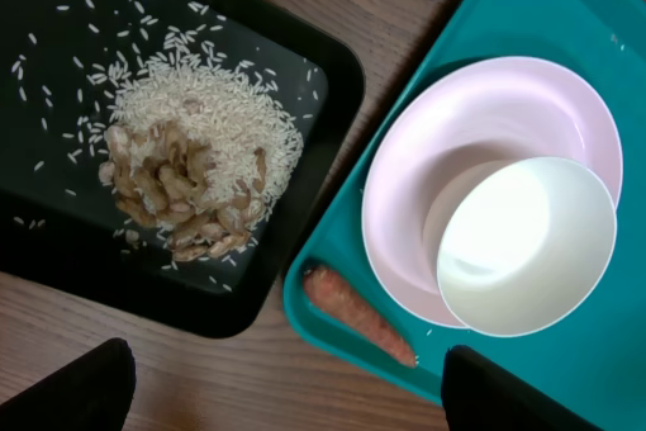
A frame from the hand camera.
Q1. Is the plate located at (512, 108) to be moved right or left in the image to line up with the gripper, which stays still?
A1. Left.

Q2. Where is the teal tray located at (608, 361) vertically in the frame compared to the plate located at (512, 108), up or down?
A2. Down.

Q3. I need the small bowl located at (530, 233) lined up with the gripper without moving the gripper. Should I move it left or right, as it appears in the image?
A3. Left.

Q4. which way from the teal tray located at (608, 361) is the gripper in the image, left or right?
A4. Left.

